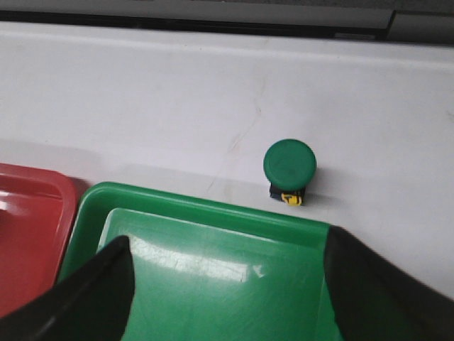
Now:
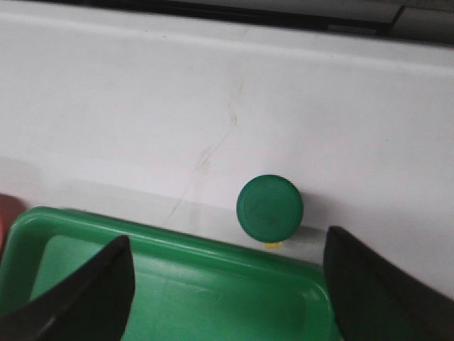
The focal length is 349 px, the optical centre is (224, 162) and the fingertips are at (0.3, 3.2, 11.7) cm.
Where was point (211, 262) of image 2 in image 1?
[241, 222]
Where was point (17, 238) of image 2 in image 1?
[87, 207]
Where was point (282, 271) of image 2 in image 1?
[301, 225]
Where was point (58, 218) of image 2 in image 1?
[119, 190]
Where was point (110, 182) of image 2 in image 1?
[158, 165]
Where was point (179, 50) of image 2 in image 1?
[212, 59]
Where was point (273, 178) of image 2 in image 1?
[291, 141]
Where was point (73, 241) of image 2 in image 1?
[129, 212]
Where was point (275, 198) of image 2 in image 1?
[294, 154]
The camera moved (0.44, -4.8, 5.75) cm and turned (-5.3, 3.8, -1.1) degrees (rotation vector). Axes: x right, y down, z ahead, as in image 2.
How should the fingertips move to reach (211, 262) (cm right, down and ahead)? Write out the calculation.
Match in image 1: (241, 222)
Lens distortion: small
Without the rotation = (241, 222) rotated by (5.3, -3.8, 1.1) degrees = (217, 189)
Parallax in y = 189 - 262 = -73 px
Pixels from centre = 189 - 162 = 27 px
Depth = (focal length * move down - pixels from centre * move ahead) / parallax = (349 * (-4.8) - 27 * 5.75) / (-73) = (-1675.2 - 155.25) / (-73) = -1830.45 / (-73) = 25.1 cm
Right of the camera = (x - centre x) * depth / focal length = (211 - 224) * 25.1 / 349 = -0.9 cm
Down from the camera = (y - centre y) * depth / focal length = (262 - 162) * 25.1 / 349 = 7.2 cm
From the fingertips = (right, down, depth) - fingertips = (-0.9, 7.2, 25.1) - (0.3, 3.2, 11.7) = (-1.2, 4.0, 13.4) cm
Would the fingertips close on that exact spot? no
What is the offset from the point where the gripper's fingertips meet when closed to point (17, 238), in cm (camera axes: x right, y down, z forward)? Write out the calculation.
Match in image 1: (87, 207)
Lens distortion: small
Without the rotation = (87, 207) rotated by (5.3, -3.8, 1.1) degrees = (60, 172)
Parallax in y = 172 - 238 = -66 px
Pixels from centre = 172 - 162 = 10 px
Depth = (focal length * move down - pixels from centre * move ahead) / parallax = (349 * (-4.8) - 10 * 5.75) / (-66) = (-1675.2 - 57.5) / (-66) = -1732.7 / (-66) = 26.3 cm
Right of the camera: about -15.4 cm
Down from the camera: about 5.7 cm
From the fingertips = (right, down, depth) - fingertips = (-15.4, 5.7, 26.3) - (0.3, 3.2, 11.7) = (-15.7, 2.5, 14.6) cm
Would the fingertips close on that exact spot? no
